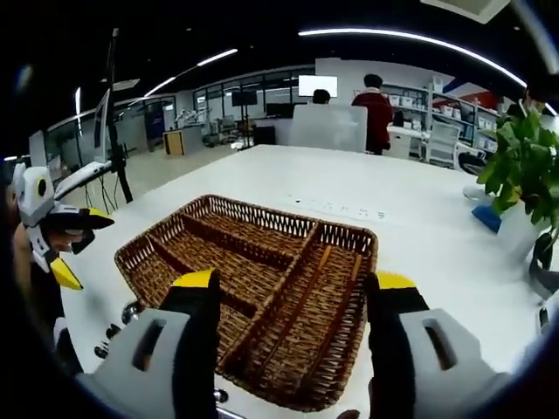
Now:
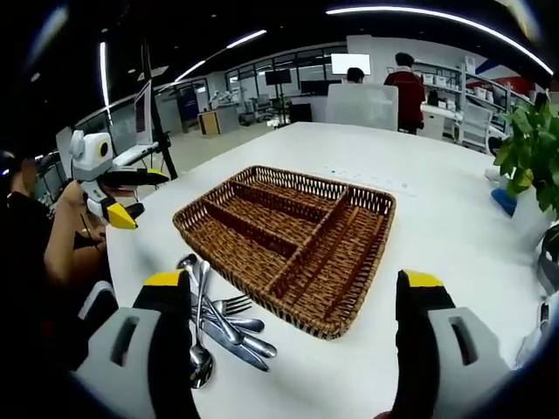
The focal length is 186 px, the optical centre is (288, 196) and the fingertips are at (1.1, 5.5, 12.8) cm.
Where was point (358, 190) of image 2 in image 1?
[330, 226]
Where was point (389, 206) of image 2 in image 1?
[368, 243]
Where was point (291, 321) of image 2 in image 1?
[259, 394]
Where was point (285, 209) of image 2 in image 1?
[241, 250]
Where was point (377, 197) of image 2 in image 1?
[353, 234]
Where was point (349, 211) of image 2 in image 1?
[320, 251]
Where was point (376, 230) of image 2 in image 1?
[354, 273]
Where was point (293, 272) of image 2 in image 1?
[255, 336]
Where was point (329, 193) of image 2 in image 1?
[294, 229]
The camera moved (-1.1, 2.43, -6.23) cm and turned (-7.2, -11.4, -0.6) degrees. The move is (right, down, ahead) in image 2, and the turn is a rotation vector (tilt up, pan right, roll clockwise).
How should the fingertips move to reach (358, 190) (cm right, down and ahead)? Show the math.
Match in image 1: (330, 226)
Lens distortion: too large to triangulate
Depth ≈ 33.0 cm
Right of the camera ≈ 13.0 cm
Down from the camera ≈ -1.1 cm
From the fingertips = (right, down, depth) - fingertips = (13.0, -1.1, 33.0) - (1.1, 5.5, 12.8) = (11.9, -6.6, 20.2) cm
Between the fingers? no
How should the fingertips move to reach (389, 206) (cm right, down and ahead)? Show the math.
Match in image 1: (368, 243)
Lens distortion: too large to triangulate
Depth ≈ 29.8 cm
Right of the camera ≈ 17.9 cm
Down from the camera ≈ 1.8 cm
From the fingertips = (right, down, depth) - fingertips = (17.9, 1.8, 29.8) - (1.1, 5.5, 12.8) = (16.8, -3.7, 17.0) cm
Between the fingers? no
